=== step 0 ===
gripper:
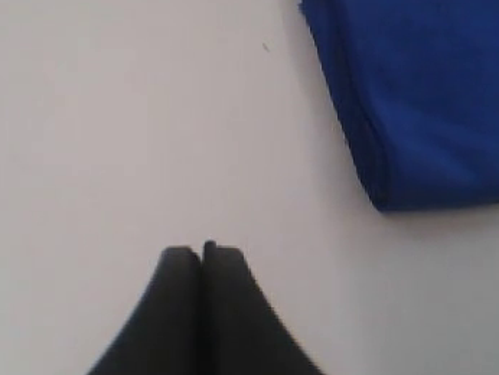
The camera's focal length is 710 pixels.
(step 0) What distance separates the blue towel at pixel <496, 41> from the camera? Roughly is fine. The depth is 0.40 meters.
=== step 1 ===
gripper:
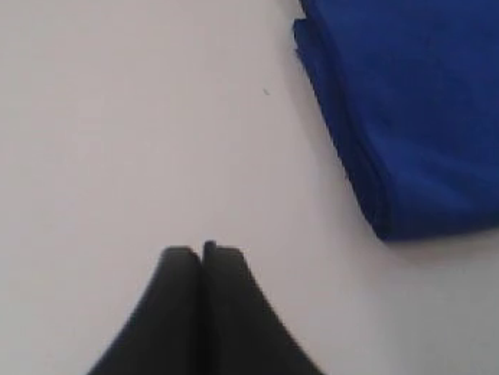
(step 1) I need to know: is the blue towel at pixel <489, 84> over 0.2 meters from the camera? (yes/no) yes
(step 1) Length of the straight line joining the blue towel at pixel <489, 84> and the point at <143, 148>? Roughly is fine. Just about 0.20 meters.
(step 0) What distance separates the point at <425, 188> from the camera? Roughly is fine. I'd say 0.35 meters.
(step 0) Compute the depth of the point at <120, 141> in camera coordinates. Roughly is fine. Approximately 0.36 meters.
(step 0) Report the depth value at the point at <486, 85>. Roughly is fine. Maybe 0.38 meters.
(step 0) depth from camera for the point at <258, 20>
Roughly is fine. About 0.41 meters.
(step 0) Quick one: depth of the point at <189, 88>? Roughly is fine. That's 0.38 meters.
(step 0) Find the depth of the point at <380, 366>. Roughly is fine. It's about 0.33 meters away.
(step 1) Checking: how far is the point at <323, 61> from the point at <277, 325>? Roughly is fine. About 0.35 meters, straight-line.
